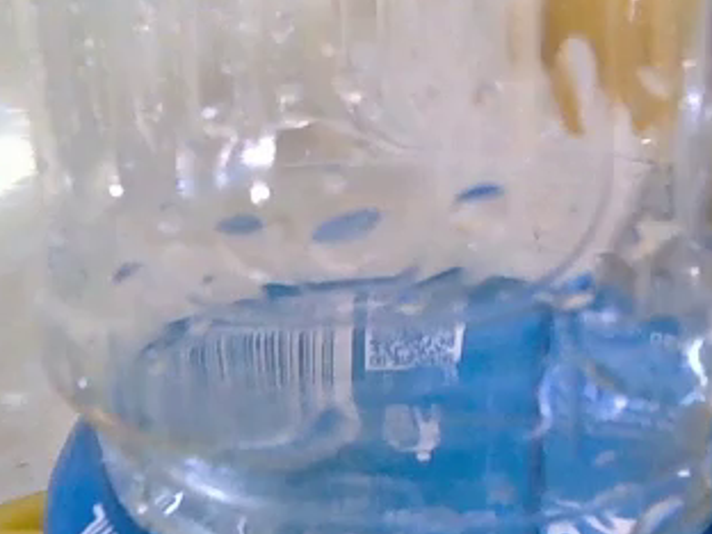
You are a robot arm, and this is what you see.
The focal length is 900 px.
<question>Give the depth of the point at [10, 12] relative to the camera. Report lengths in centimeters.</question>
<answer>26 cm, roughly.</answer>
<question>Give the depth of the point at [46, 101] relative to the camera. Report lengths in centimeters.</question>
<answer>27 cm, roughly.</answer>
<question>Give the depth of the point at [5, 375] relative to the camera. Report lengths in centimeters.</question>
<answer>25 cm, roughly.</answer>
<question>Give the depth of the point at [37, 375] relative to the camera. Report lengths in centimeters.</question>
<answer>26 cm, roughly.</answer>
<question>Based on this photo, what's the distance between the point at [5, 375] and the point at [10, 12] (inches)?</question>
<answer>Somewhere around 4 in.</answer>
